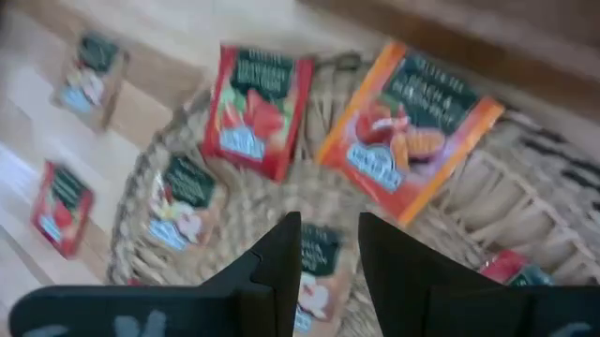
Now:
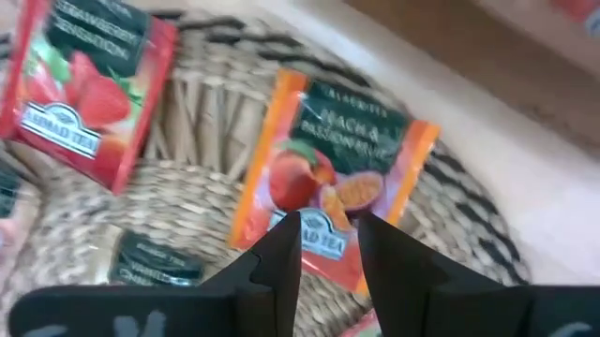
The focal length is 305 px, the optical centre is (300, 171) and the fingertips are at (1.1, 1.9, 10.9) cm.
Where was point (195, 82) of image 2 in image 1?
[327, 100]
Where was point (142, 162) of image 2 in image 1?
[292, 162]
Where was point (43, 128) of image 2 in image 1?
[230, 145]
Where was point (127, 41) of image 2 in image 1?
[280, 77]
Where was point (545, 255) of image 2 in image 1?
out of view
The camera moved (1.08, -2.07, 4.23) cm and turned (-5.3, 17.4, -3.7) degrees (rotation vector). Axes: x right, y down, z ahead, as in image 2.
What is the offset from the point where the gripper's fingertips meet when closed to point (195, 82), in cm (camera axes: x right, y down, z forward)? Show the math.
Match in image 1: (327, 100)
Lens distortion: small
Without the rotation = (327, 100) rotated by (5.3, -17.4, 3.7) degrees = (239, 67)
Shift in x = 239 - 195 = 44 px
Pixels from centre = 239 - 300 = -61 px
Depth = (focal length * move right - pixels from centre * move ahead) / shift = (305 * 1.08 - (-61) * 4.23) / 44 = (329.4 - (-258.03)) / 44 = 587.43 / 44 = 13.4 cm
Right of the camera = (x - centre x) * depth / focal length = (195 - 300) * 13.4 / 305 = -4.6 cm
Down from the camera = (y - centre y) * depth / focal length = (82 - 171) * 13.4 / 305 = -3.9 cm
From the fingertips = (right, down, depth) - fingertips = (-4.6, -3.9, 13.4) - (1.1, 1.9, 10.9) = (-5.7, -5.8, 2.5) cm
If I closed now, would that point be between the fingertips? no
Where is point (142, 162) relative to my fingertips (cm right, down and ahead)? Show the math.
Match in image 1: (292, 162)
Lens distortion: small
Without the rotation = (292, 162) rotated by (5.3, -17.4, 3.7) degrees = (197, 128)
Shift in x = 197 - 142 = 55 px
Pixels from centre = 197 - 300 = -103 px
Depth = (focal length * move right - pixels from centre * move ahead) / shift = (305 * 1.08 - (-103) * 4.23) / 55 = (329.4 - (-435.69)) / 55 = 765.09 / 55 = 13.9 cm
Right of the camera = (x - centre x) * depth / focal length = (142 - 300) * 13.9 / 305 = -7.2 cm
Down from the camera = (y - centre y) * depth / focal length = (162 - 171) * 13.9 / 305 = -0.4 cm
From the fingertips = (right, down, depth) - fingertips = (-7.2, -0.4, 13.9) - (1.1, 1.9, 10.9) = (-8.3, -2.3, 3.0) cm
If I closed now, would that point be between the fingertips? no
